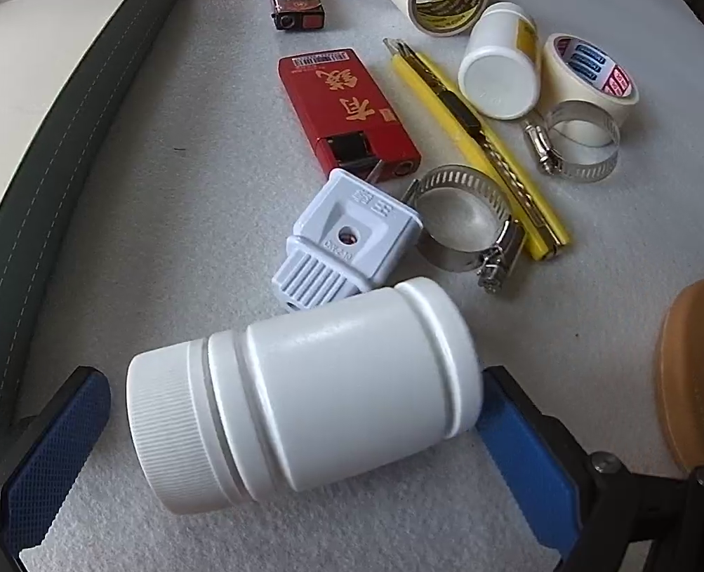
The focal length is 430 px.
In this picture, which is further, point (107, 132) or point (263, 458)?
point (107, 132)

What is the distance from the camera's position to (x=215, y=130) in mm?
148

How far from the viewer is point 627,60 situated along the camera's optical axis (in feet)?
0.74

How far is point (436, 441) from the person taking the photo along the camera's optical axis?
0.09 meters

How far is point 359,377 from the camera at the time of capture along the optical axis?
80mm

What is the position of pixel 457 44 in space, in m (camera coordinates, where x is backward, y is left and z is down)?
(-0.193, -0.059, -0.122)

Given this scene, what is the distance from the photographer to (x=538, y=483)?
0.08 meters

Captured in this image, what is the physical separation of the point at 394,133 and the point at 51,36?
194mm

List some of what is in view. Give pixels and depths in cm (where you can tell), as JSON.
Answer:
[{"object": "ring", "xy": [699, 380]}, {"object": "small bottle", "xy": [500, 62], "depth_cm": 14.4}, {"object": "grey plug", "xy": [340, 240], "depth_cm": 11.8}, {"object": "white plastic bottle", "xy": [315, 402], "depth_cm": 7.8}, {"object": "yellow utility knife", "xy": [481, 147], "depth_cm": 15.5}]

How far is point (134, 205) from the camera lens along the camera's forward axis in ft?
0.42

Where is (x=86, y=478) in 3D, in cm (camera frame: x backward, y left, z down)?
(-9.2, 6.9, 5.4)

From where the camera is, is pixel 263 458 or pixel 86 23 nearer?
pixel 263 458

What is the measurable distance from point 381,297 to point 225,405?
0.04 m

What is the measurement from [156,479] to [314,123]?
0.12 meters

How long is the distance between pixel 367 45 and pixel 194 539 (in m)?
0.21

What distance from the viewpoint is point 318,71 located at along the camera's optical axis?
15.5cm

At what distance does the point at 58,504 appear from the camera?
0.07 m

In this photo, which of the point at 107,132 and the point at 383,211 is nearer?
the point at 383,211
